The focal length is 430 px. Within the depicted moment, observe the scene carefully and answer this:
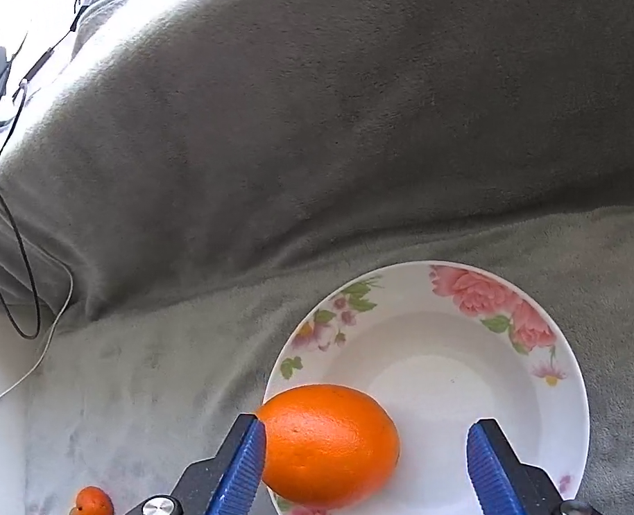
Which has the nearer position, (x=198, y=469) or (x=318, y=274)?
(x=198, y=469)

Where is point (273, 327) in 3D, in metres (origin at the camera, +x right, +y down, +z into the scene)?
(-0.031, 0.048, 0.296)

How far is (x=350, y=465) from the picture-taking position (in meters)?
0.18

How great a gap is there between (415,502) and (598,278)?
0.16 m

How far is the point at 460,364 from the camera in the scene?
21.7 centimetres

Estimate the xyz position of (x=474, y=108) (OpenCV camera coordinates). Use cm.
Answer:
(7.5, -7.5, 19.1)

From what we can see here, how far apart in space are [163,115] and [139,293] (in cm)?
24.1

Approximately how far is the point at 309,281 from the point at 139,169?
0.14 metres

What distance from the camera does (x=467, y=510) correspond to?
180 millimetres

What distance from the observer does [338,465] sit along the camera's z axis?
0.575 ft

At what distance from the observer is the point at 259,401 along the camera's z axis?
27.8 cm

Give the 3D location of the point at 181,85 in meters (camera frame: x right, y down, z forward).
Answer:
(-0.068, -0.086, 0.193)

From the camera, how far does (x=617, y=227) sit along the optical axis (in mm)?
208

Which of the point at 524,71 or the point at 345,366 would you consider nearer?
the point at 524,71

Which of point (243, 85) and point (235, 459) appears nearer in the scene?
point (235, 459)

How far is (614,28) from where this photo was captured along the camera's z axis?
12.9 centimetres

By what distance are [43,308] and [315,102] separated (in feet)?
1.68

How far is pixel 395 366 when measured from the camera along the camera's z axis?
23.7 centimetres

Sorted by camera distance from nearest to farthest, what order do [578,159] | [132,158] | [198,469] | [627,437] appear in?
[198,469]
[627,437]
[578,159]
[132,158]

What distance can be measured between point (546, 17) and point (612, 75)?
4.7 centimetres

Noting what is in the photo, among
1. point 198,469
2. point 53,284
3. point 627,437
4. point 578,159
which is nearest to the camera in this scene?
point 198,469

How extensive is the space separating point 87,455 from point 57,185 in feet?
0.89

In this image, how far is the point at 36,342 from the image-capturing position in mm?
496
